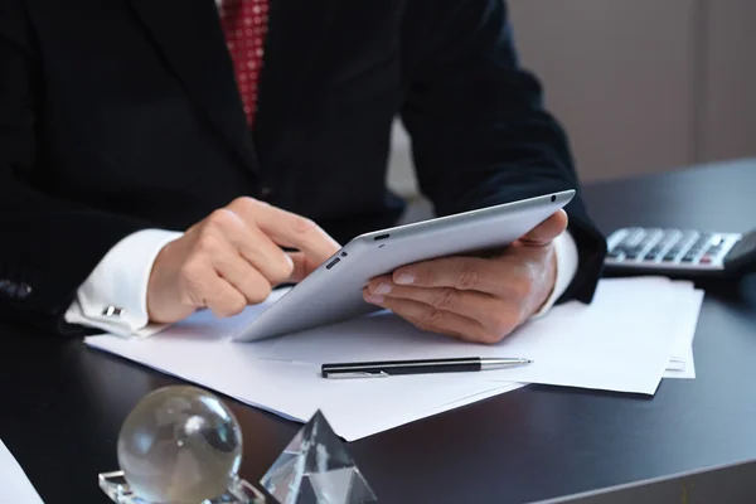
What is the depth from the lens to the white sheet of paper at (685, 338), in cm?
105.7
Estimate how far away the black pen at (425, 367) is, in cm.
101.3
